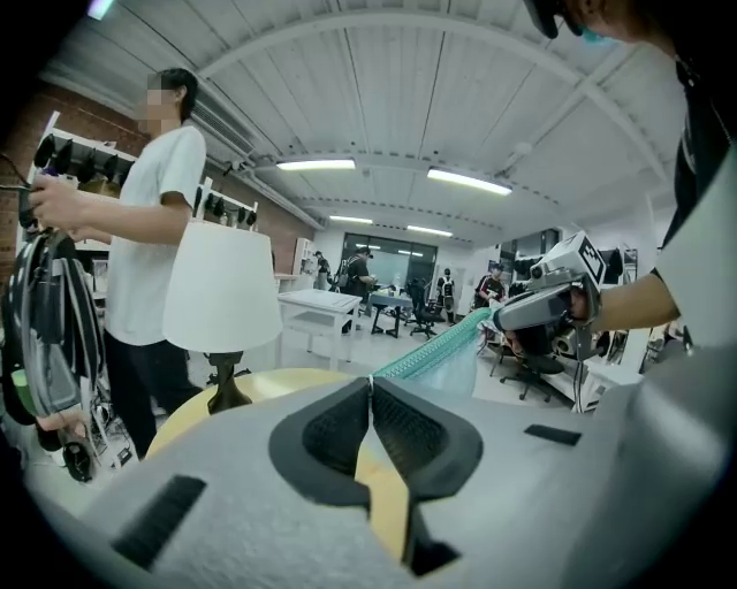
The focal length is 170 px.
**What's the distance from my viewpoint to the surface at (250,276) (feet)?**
0.7

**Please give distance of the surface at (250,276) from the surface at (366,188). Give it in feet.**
13.1

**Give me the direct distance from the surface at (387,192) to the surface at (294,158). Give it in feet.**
6.7

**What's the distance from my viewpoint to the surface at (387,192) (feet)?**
11.7

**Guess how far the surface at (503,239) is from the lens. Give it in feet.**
13.7

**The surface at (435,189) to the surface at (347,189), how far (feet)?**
6.4

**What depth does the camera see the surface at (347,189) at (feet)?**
12.0

